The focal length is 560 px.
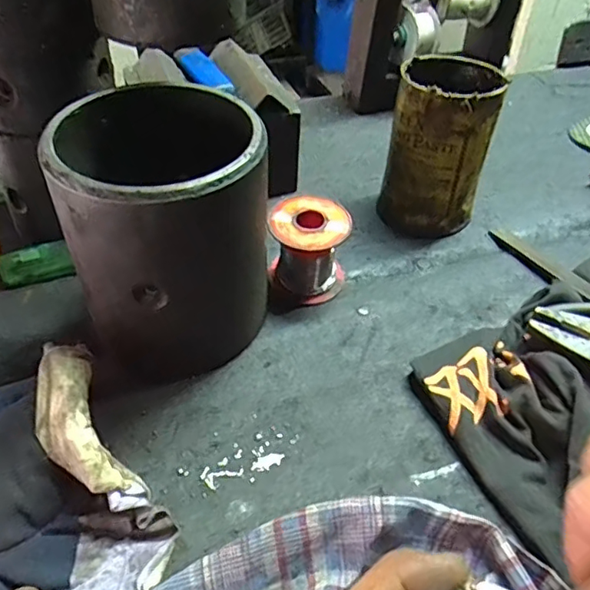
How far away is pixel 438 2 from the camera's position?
1.778 ft

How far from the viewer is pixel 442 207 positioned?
424mm

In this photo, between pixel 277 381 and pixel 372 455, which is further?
pixel 277 381

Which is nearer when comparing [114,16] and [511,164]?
[114,16]

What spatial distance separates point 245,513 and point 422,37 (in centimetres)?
47.4

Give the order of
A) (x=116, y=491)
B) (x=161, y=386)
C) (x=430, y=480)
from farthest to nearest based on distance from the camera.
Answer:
(x=161, y=386) → (x=430, y=480) → (x=116, y=491)

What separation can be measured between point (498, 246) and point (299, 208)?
0.173m

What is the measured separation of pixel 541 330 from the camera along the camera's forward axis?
0.335 meters

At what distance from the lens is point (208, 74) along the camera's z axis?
1.486 feet

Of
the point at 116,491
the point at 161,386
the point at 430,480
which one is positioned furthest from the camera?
the point at 161,386

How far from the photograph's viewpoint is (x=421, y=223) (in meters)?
0.436

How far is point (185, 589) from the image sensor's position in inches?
9.43

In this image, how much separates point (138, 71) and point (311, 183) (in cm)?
17.1

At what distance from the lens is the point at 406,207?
1.419 ft

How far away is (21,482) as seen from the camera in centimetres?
27.0

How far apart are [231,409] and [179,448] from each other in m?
0.036

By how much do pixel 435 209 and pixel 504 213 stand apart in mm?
83

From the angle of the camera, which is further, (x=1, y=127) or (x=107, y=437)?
(x=1, y=127)

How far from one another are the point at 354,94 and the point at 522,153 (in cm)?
18.1

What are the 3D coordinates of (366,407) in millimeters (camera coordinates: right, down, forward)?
(42, 66, 330)

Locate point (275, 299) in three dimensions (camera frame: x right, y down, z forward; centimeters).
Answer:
(-1.4, 0.3, 39.0)

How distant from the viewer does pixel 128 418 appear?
318mm

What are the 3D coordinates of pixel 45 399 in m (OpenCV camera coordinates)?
(-0.123, 0.052, 0.277)
